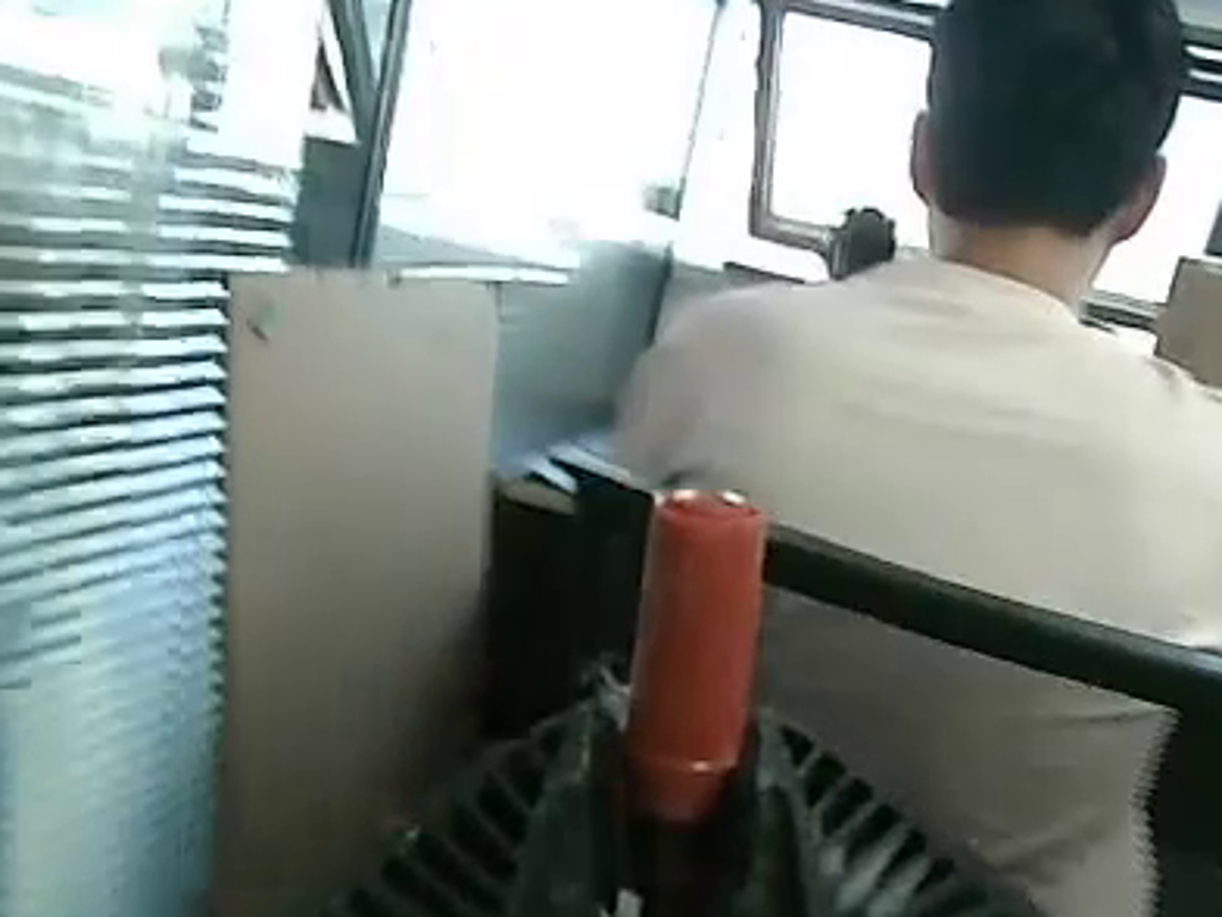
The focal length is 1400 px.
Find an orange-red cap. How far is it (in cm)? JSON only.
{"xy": [706, 553], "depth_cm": 13.0}
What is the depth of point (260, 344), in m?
1.071
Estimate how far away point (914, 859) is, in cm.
11.0
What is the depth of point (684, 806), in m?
0.130
